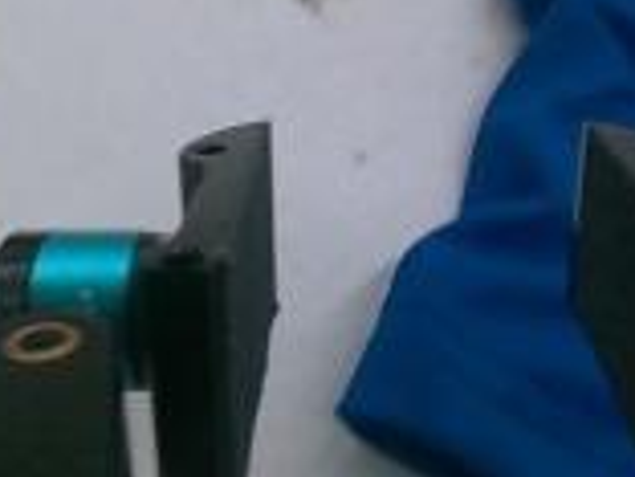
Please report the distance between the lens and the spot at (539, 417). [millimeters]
Maybe 135 mm.
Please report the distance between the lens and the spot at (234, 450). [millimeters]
Maybe 82 mm.
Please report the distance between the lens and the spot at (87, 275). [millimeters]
Maybe 81 mm.
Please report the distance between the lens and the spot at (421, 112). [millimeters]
Maybe 170 mm.
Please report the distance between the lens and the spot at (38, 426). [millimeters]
Maybe 62 mm.
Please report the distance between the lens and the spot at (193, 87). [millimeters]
Maybe 164 mm.
